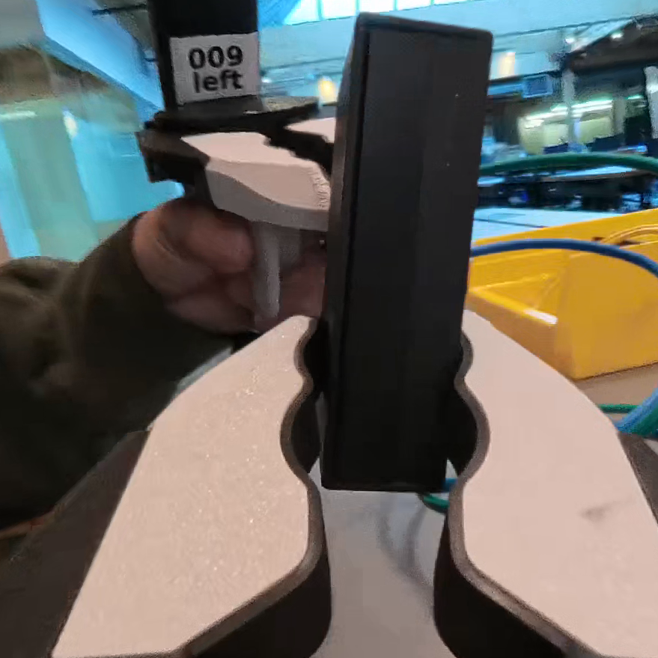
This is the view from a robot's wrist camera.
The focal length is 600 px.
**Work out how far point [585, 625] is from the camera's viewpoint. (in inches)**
Point [585, 625] lies at roughly 2.4 in from the camera.

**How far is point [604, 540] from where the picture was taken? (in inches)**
The camera is separated from point [604, 540] by 2.8 in.

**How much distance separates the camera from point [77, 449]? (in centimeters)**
Along the camera's viewing axis, point [77, 449] is 33.4 cm out.

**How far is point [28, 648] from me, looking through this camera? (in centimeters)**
Point [28, 648] appears at a camera distance of 6.5 cm.

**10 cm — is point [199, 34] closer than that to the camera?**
no

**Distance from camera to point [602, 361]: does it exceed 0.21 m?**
yes

